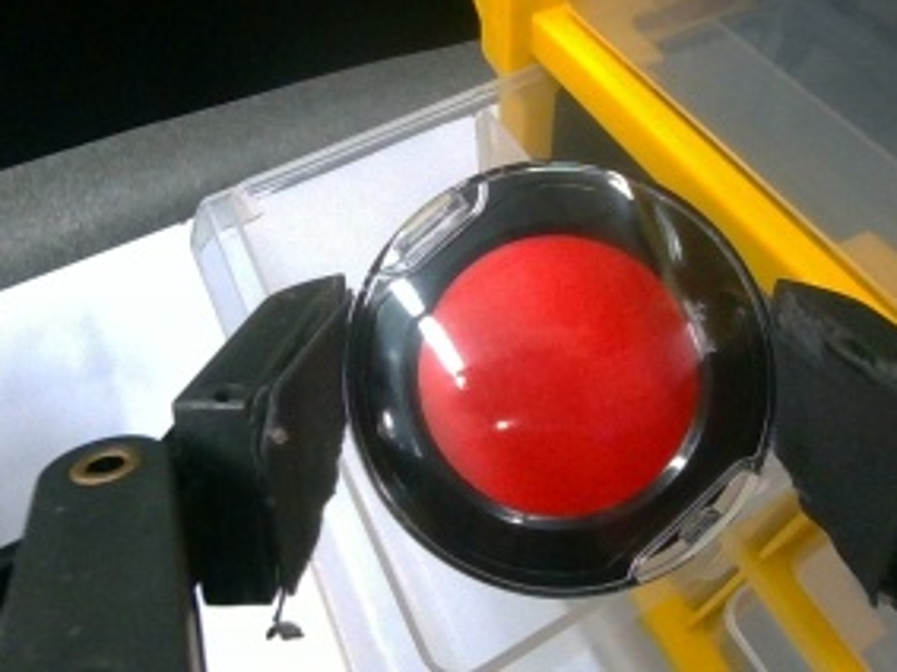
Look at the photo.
<question>Would a ruler show the round red-faced disc at (559, 350) as wider than 53 mm?</question>
<answer>No.</answer>
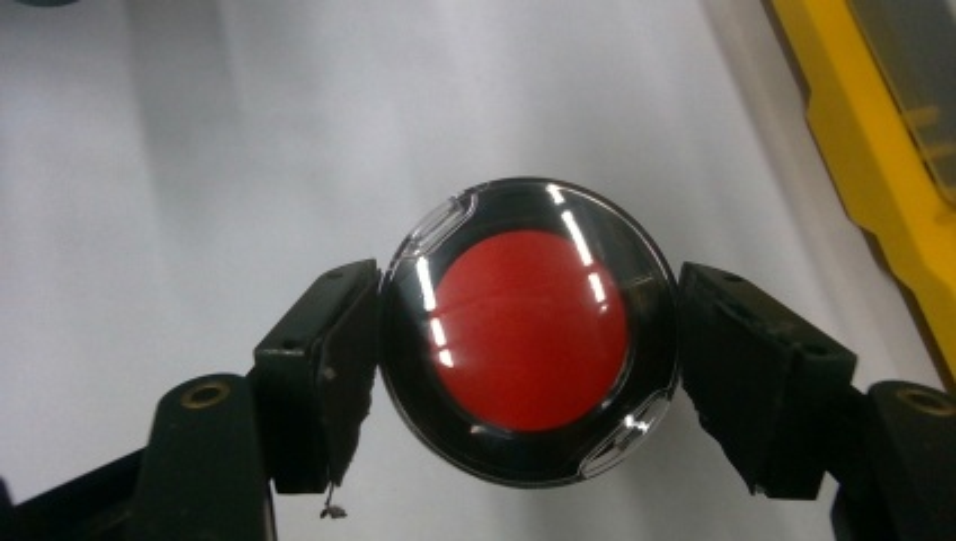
<question>Would a ruler show the red disc at (526, 318) as wider than 50 mm?</question>
<answer>No.</answer>
